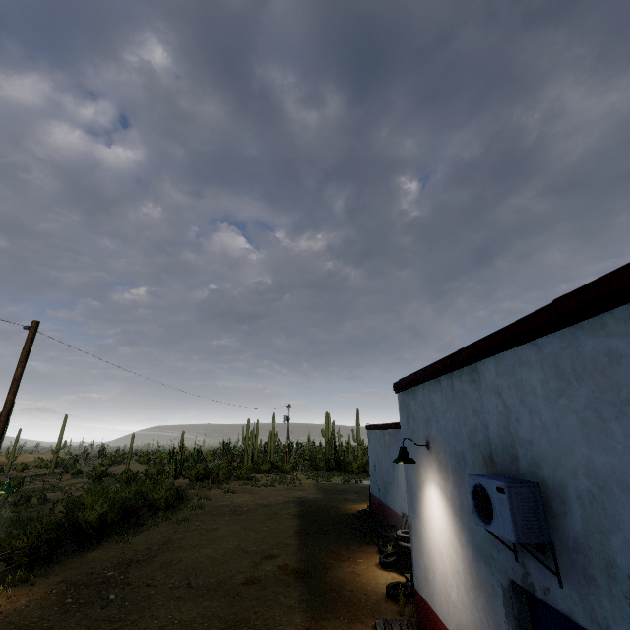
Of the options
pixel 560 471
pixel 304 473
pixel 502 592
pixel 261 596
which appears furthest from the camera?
pixel 304 473

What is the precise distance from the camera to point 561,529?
309cm

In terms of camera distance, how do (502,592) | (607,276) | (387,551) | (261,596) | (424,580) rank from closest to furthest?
(607,276)
(502,592)
(424,580)
(261,596)
(387,551)

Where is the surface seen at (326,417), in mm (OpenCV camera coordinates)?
(1621, 14726, 45094)

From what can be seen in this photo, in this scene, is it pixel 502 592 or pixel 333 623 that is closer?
pixel 502 592

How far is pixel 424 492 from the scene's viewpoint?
20.7ft

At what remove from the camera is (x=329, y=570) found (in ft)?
30.8

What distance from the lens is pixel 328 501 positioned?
19484 millimetres

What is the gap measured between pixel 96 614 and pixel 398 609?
22.7ft

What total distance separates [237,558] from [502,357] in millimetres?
10923

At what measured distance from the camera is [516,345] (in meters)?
3.71

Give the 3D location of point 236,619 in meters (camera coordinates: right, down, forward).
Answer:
(-1.71, 6.64, 6.86)

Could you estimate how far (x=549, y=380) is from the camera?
3279 millimetres

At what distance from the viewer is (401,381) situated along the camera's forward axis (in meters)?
7.59

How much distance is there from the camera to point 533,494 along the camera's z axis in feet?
10.8

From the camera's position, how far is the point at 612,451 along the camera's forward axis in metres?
2.62

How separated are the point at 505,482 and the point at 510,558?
1.32 metres

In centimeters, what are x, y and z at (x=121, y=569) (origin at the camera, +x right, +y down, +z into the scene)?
(-606, 798, 988)

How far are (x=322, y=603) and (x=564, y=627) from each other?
6.17m

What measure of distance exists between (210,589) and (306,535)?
17.2 feet

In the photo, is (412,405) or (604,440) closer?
(604,440)

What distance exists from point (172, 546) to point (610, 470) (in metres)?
14.1

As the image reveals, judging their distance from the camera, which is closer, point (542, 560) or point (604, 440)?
point (604, 440)
